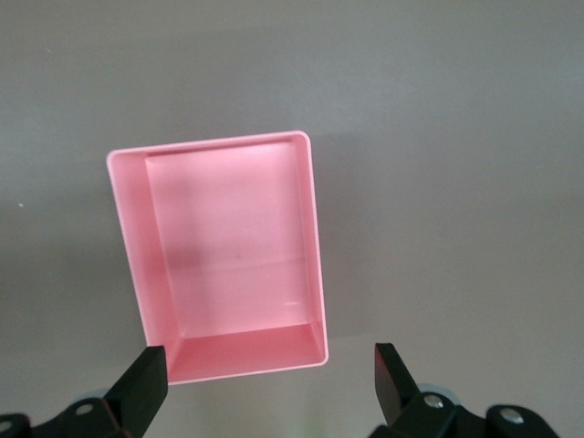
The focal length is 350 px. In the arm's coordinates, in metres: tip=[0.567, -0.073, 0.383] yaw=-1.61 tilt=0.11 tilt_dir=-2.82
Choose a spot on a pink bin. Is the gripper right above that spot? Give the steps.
Pink bin: pixel (217, 213)
Where the gripper would land: (274, 206)
Gap right in the picture ≈ -0.087 m
Gap up in the picture ≈ -0.009 m
Picture right, in the arm's axes = (cos(yaw), sin(yaw)) = (cos(-1.61), sin(-1.61)) = (-0.039, -0.999)
Picture up, in the arm's axes = (-sin(yaw), cos(yaw)) = (0.999, -0.039)
Move = gap right × picture right + gap up × picture up = -0.087 × (-0.039, -0.999) + (-0.009) × (0.999, -0.039) = (-0.006, 0.087) m
Goal = tip + move = (0.567, -0.073) + (-0.006, 0.087) = (0.561, 0.014) m
Length of the move = √((-0.006)² + 0.087²) = 0.087 m
Lined up (within 0.02 m)? 0.087 ≥ 0.02, so no
